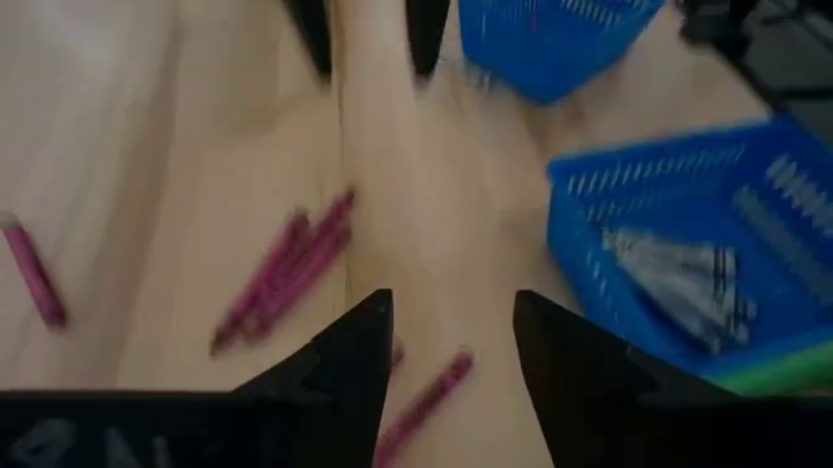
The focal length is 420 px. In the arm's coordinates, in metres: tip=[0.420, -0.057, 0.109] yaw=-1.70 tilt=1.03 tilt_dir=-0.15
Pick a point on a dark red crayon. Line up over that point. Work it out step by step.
Dark red crayon: at (400, 433)
Where the gripper would land: (438, 425)
Gap right in the image ≈ -0.018 m
Gap up in the image ≈ -0.004 m
Image right, in the arm's axes = (cos(yaw), sin(yaw)) = (cos(-1.70), sin(-1.70)) = (-0.129, -0.992)
Image up, in the arm's axes = (-sin(yaw), cos(yaw)) = (0.992, -0.129)
Move = gap right × image right + gap up × image up = -0.018 × (-0.129, -0.992) + (-0.004) × (0.992, -0.129) = (-0.002, 0.018) m
New position = tip + move = (0.420, -0.057) + (-0.002, 0.018) = (0.418, -0.039) m
Length of the move = √((-0.002)² + 0.018²) = 0.018 m
Lined up before the move (within 0.02 m)? 0.018 < 0.02, so yes
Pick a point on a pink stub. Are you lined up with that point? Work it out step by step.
Pink stub: at (39, 277)
Where the gripper would land: (438, 425)
Gap right in the image ≈ -0.210 m
Gap up in the image ≈ 0.069 m
Image right, in the arm's axes = (cos(yaw), sin(yaw)) = (cos(-1.70), sin(-1.70)) = (-0.129, -0.992)
Image up, in the arm's axes = (-sin(yaw), cos(yaw)) = (0.992, -0.129)
Move = gap right × image right + gap up × image up = -0.210 × (-0.129, -0.992) + 0.069 × (0.992, -0.129) = (0.096, 0.199) m
New position = tip + move = (0.420, -0.057) + (0.096, 0.199) = (0.516, 0.142) m
Length of the move = √(0.096² + 0.199²) = 0.221 m
Lined up (within 0.02 m)? 0.221 ≥ 0.02, so no
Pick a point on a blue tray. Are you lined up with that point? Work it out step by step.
Blue tray: at (724, 187)
Where the gripper would land: (438, 425)
Gap right in the image ≈ 0.182 m
Gap up in the image ≈ 0.134 m
Image right, in the arm's axes = (cos(yaw), sin(yaw)) = (cos(-1.70), sin(-1.70)) = (-0.129, -0.992)
Image up, in the arm's axes = (-sin(yaw), cos(yaw)) = (0.992, -0.129)
Move = gap right × image right + gap up × image up = 0.182 × (-0.129, -0.992) + 0.134 × (0.992, -0.129) = (0.109, -0.198) m
New position = tip + move = (0.420, -0.057) + (0.109, -0.198) = (0.529, -0.255) m
Length of the move = √(0.109² + (-0.198)²) = 0.226 m
Lined up (within 0.02 m)? 0.226 ≥ 0.02, so no
